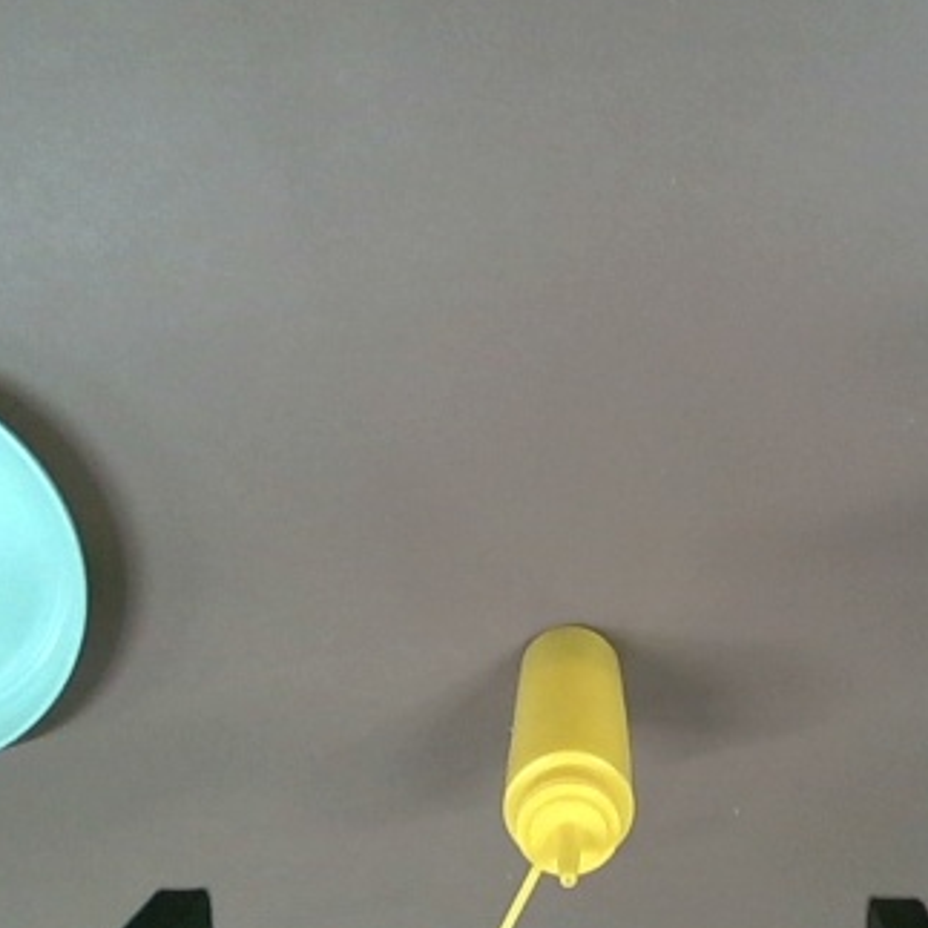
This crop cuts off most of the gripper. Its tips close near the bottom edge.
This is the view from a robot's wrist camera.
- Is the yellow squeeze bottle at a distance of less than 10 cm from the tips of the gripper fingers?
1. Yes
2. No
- 2
